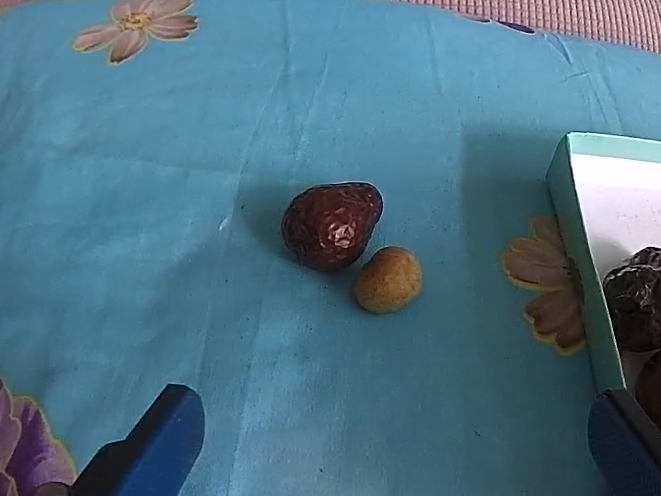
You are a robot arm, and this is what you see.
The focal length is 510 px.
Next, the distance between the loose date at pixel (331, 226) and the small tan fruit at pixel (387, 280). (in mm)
Estimated: 28mm.
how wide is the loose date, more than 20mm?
Yes
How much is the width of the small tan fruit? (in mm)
Maybe 27mm.
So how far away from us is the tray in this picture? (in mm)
Roughly 190mm.
